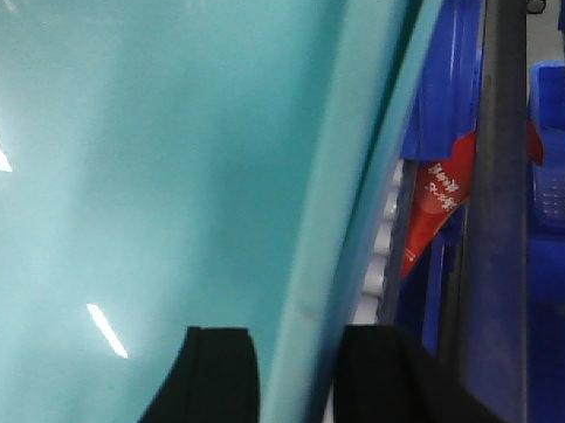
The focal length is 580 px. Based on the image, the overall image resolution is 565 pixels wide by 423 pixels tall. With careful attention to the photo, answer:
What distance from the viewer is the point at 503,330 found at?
1.075 ft

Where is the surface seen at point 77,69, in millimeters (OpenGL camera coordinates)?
(-75, 52, -214)

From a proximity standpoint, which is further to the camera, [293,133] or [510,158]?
[510,158]

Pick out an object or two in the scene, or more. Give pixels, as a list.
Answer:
- red pouch (439, 206)

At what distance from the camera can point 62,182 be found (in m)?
0.214

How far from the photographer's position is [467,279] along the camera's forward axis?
0.356 m

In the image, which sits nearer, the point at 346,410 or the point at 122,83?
the point at 346,410

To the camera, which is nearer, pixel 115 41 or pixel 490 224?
pixel 115 41

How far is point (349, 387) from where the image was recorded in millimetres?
99

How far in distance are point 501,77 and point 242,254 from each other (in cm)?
33.7

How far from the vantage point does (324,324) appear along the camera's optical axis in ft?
0.364

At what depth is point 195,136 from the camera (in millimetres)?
201

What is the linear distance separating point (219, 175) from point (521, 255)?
23.6cm

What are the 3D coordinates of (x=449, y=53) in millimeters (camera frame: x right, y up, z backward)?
(115, 109, -398)

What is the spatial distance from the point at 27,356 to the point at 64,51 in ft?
0.363

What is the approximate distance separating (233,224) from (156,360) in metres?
0.052

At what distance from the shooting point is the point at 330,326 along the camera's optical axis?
0.112m

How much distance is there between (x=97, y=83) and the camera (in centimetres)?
21.2
